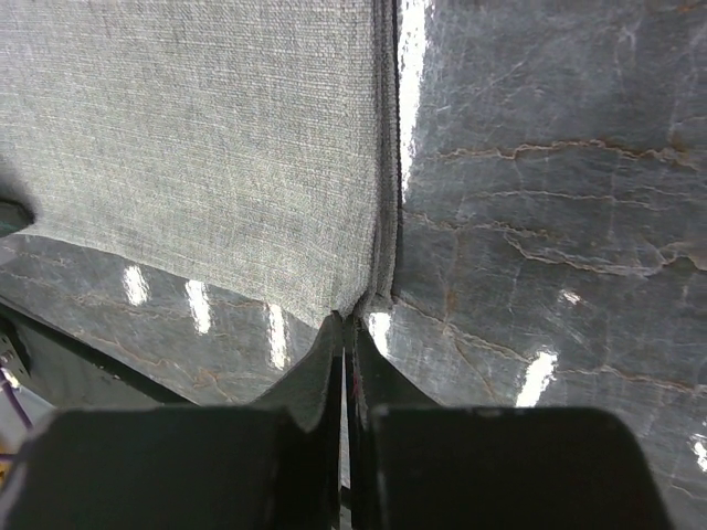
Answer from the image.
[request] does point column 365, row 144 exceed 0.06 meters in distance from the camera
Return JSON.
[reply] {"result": true}
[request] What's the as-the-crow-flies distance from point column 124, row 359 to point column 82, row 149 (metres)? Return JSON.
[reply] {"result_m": 0.163}
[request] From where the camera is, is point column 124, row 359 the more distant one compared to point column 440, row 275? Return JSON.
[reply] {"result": true}
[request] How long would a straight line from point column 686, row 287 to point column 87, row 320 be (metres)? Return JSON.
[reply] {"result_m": 0.331}
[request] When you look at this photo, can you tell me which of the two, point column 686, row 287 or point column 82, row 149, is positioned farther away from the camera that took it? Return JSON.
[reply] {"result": "point column 82, row 149"}
